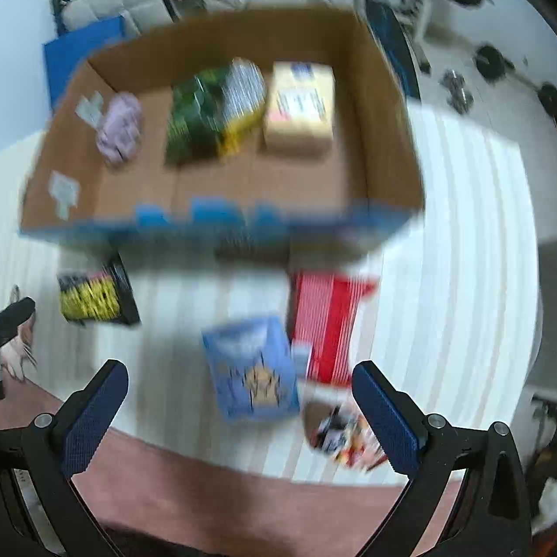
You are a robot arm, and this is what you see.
Input: Tapping the cardboard box at pixel x=363, y=188 on its right edge sends it which way, toward the centre or away from the centre of the image?
Output: toward the centre
Input: Would turning the camera right swing it away from or toward the pink cloth at pixel x=120, y=127?
Output: away from
Input: Is the pink cloth at pixel x=120, y=127's pixel x-coordinate greater than half the image width?
Output: no
